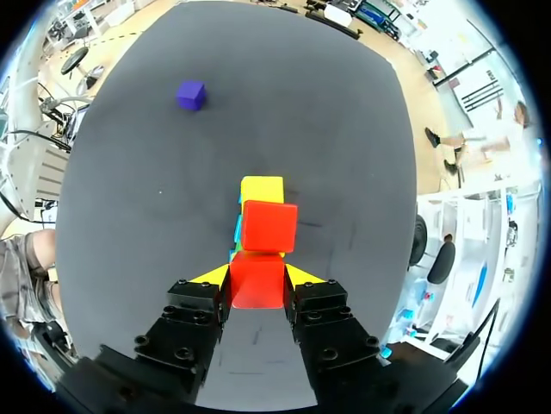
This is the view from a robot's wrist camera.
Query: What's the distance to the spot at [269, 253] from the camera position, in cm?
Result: The spot at [269, 253] sits 11.5 cm from the camera.
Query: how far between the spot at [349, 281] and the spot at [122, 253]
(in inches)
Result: A straight line from the spot at [349, 281] to the spot at [122, 253] would be 12.9 in long.
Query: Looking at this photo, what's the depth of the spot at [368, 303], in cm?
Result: Measured from the camera, the spot at [368, 303] is 23.7 cm away.
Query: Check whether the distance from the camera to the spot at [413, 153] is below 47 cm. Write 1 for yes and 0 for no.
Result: 1
